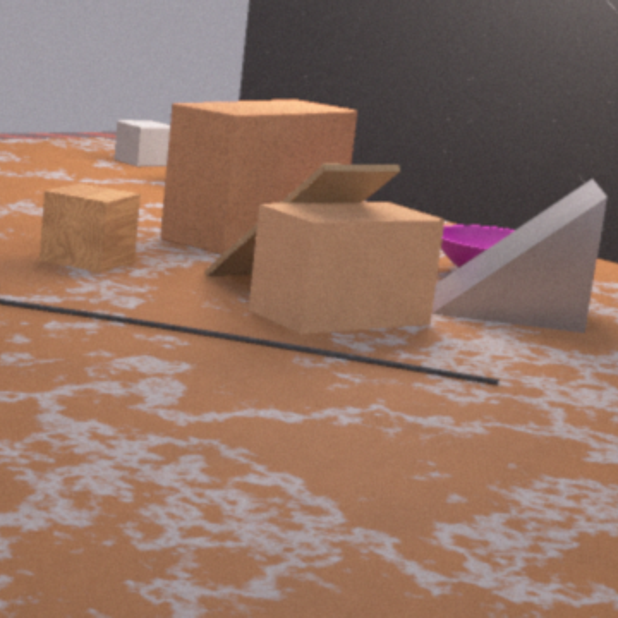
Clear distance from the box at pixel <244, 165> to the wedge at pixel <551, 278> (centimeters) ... 15.7 cm
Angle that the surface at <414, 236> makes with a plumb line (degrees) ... 0°
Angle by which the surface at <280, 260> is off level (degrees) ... 90°
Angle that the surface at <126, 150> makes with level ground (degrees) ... 90°
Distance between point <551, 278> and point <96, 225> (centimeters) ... 33.1 cm
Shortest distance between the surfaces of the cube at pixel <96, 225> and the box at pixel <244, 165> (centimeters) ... 9.0 cm
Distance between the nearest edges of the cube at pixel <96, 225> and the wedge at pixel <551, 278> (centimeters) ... 22.8 cm
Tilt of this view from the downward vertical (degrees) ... 77°
